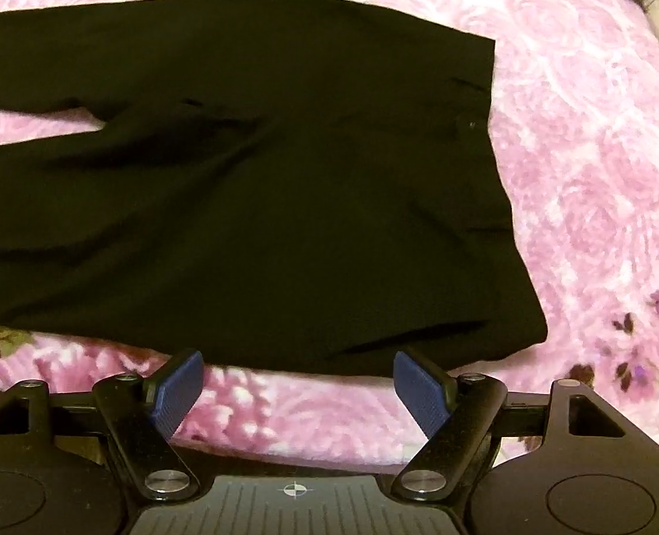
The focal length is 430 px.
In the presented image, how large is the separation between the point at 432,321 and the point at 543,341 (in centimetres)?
10.7

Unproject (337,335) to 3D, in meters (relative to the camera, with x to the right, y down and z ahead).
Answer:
(0.007, 0.055, 0.344)

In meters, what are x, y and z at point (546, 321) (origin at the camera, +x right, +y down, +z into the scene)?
(0.196, 0.049, 0.351)

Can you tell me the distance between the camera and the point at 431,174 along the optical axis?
0.402 metres

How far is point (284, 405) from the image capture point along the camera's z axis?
13.01 inches

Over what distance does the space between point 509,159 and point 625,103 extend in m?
0.256

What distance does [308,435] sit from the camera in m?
0.326

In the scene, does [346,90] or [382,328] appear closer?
[382,328]

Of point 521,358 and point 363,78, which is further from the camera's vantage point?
point 363,78

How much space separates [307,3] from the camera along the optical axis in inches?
18.54

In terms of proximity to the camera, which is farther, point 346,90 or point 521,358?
point 346,90

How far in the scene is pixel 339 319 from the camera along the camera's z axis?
1.146 ft

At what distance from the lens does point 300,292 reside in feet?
1.168

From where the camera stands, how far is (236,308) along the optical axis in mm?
347

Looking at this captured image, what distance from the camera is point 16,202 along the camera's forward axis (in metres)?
0.357

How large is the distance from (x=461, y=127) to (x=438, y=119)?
0.026 meters

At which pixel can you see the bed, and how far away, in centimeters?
(617,210), 40.5 centimeters

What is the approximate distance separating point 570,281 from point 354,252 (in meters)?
0.216
